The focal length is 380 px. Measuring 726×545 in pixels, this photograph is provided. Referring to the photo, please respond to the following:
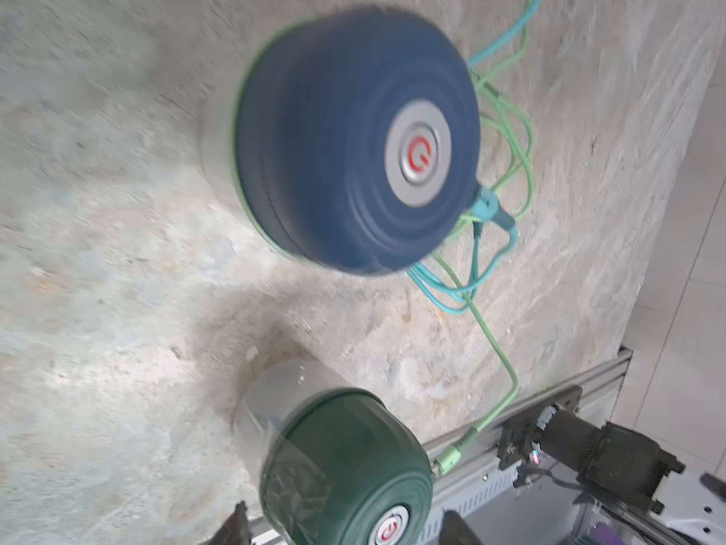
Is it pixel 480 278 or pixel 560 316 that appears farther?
pixel 560 316

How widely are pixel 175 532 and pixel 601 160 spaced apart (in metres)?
0.525

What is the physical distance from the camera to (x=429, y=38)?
118 millimetres

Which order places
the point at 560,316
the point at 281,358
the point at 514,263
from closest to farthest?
the point at 281,358 < the point at 514,263 < the point at 560,316

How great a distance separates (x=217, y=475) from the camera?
231mm

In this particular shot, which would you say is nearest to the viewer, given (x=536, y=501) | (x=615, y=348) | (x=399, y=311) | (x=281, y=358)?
(x=281, y=358)

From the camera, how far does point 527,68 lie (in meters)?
0.328

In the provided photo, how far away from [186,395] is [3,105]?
0.146 m

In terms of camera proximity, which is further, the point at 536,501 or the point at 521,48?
the point at 536,501

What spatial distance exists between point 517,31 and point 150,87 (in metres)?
0.265

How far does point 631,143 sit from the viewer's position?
488 millimetres

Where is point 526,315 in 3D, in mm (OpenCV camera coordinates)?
(186, 49, 436)

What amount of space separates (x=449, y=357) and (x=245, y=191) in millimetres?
277

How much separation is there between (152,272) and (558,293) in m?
0.451

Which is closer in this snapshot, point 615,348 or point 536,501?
point 536,501

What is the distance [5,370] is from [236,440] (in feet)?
0.386

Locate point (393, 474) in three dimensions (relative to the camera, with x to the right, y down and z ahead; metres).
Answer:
(0.013, 0.084, 0.158)

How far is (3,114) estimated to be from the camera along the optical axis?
5.56 inches

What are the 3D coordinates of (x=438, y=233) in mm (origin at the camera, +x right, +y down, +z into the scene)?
(27, -12, 139)

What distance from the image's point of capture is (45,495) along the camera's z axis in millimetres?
172

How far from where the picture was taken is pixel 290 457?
0.171 metres

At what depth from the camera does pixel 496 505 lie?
19.92 inches

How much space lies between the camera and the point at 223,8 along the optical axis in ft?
0.594
